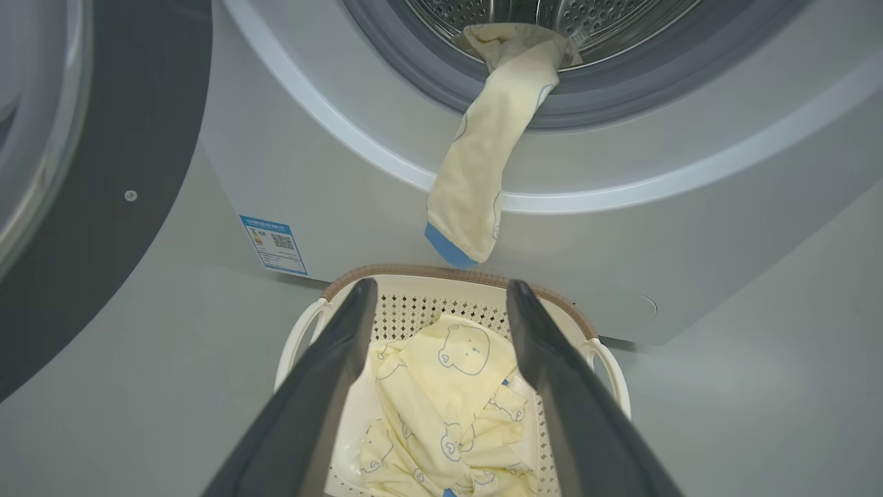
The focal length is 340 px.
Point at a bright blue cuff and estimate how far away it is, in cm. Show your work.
Position in the image: (443, 242)
Edges: (425, 230), (469, 268)
Size in the image = √((469 − 425)² + (268 − 230)²) = 58 px
Real size ≈ 6.0 cm
Distance from the camera = focal length × real size / size in the image = 340 × 6.0 / 58 = 35.2 cm
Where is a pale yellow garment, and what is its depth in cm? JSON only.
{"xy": [437, 449], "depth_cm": 33.5}
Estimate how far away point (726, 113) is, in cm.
24.6
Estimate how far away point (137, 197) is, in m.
0.205
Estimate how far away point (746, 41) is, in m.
0.209
